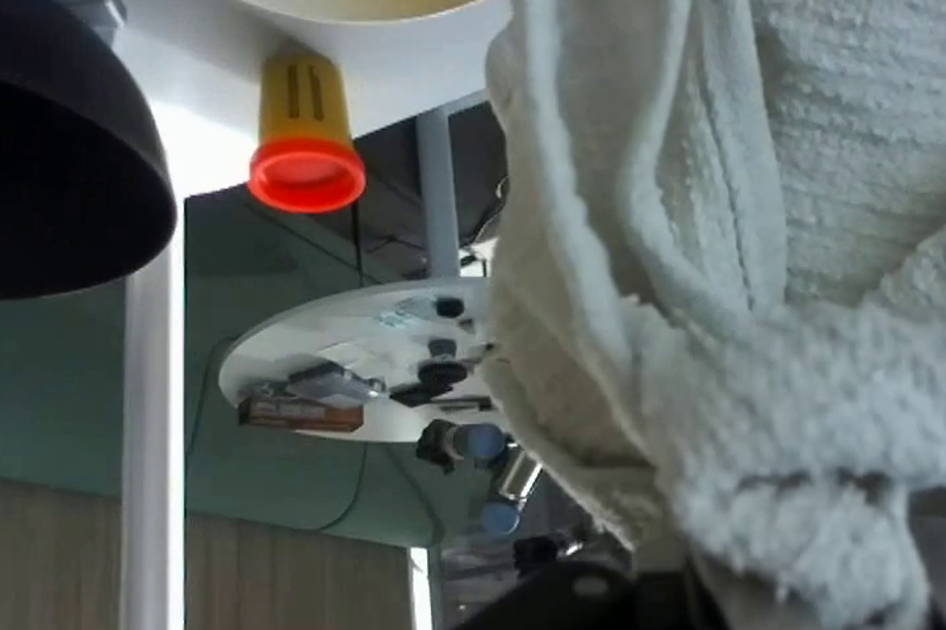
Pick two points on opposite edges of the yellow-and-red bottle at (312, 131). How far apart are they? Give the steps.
Actual span ~ 7.0 cm
Endpoints: (303, 213), (322, 57)
Span in the image = sqrt((322 - 303)**2 + (213 - 57)**2) = 157 px
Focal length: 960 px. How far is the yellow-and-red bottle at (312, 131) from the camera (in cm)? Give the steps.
Depth = focal length * actual span / span in the image = 960 * 7.0 / 157 = 42.8 cm
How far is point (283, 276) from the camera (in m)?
2.360
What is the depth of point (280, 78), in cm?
42.7
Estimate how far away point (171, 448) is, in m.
0.441
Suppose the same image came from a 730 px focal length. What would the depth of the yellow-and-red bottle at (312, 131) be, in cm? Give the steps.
Depth = focal length * actual span / span in the image = 730 * 7.0 / 157 = 32.5 cm
